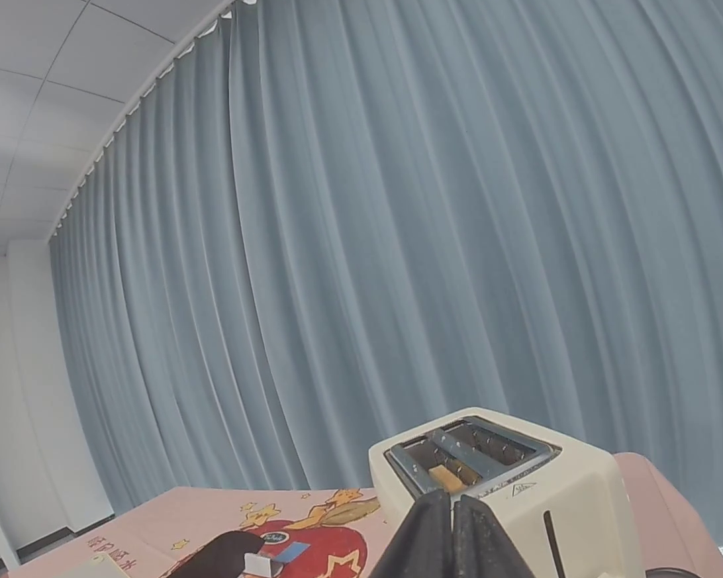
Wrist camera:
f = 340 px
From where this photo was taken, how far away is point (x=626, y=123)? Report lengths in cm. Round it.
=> 71 centimeters
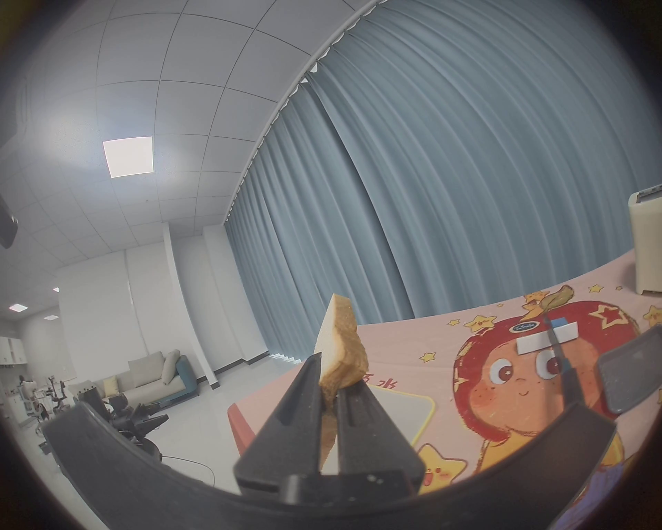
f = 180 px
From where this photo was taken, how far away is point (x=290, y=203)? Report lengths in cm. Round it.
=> 173 centimeters
